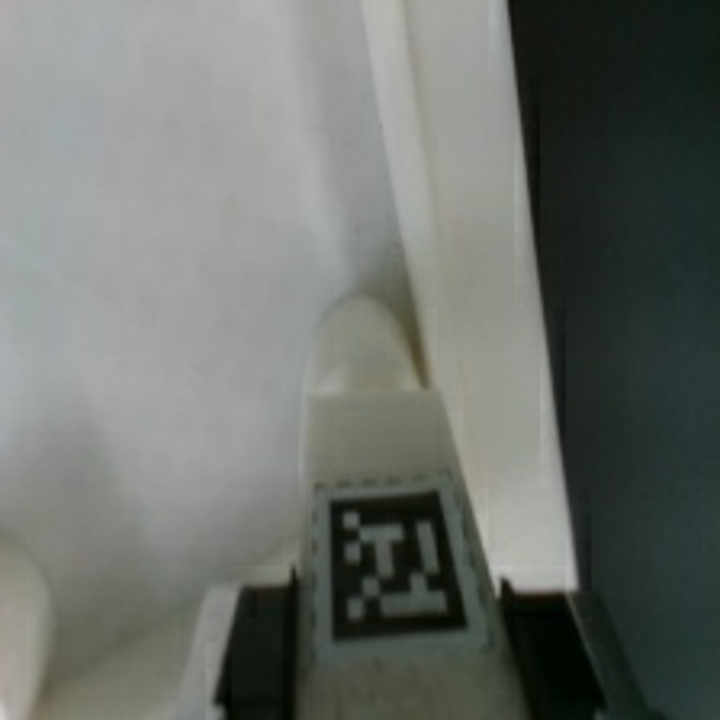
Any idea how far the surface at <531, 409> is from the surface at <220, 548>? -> 93 mm
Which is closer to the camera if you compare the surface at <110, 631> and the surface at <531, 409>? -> The surface at <531, 409>
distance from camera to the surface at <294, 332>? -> 144 mm
